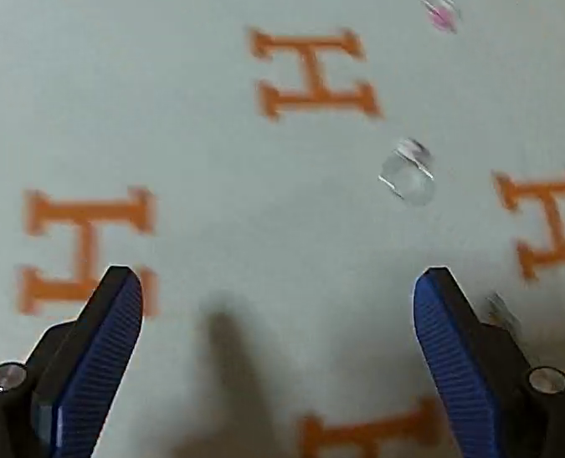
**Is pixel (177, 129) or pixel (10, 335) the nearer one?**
Pixel (10, 335).

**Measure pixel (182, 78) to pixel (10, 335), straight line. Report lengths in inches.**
4.6 inches.

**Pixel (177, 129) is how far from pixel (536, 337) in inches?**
6.0 inches.

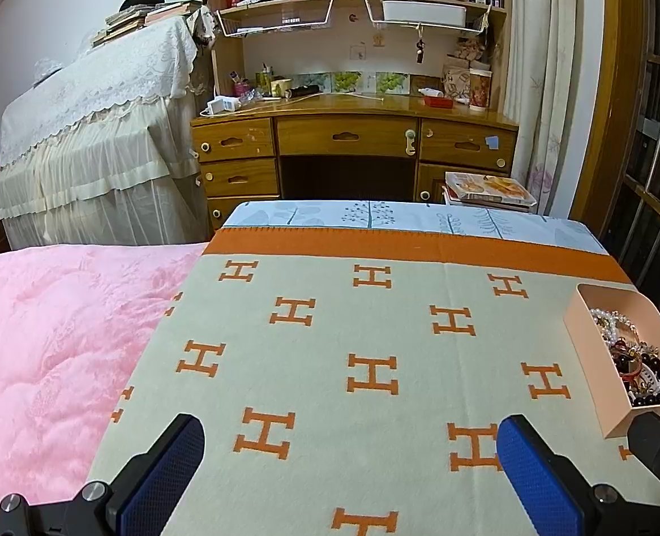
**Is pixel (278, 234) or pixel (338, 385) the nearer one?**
Pixel (338, 385).

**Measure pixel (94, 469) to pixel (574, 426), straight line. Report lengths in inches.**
17.6 inches.

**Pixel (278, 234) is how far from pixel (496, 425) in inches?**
15.7 inches.

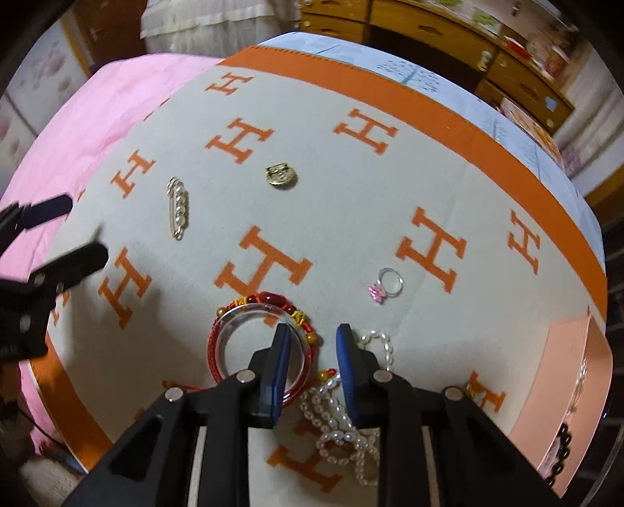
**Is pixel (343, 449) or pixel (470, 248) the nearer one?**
Pixel (343, 449).

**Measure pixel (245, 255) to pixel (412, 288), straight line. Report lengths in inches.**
4.1 inches.

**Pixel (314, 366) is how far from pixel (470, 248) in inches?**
5.3 inches.

